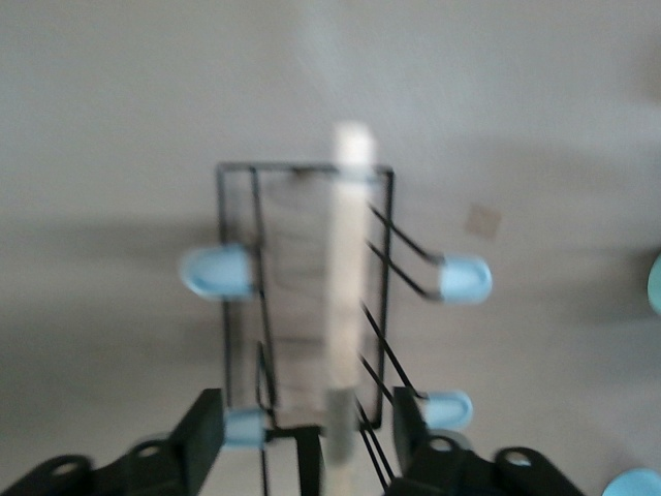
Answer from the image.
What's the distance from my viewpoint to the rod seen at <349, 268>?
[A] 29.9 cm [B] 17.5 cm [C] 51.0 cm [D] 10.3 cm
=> A
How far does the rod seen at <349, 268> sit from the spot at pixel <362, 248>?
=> 1.9 cm
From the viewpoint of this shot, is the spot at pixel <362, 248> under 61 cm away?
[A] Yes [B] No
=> A
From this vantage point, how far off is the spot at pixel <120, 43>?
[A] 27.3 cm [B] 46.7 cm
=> A
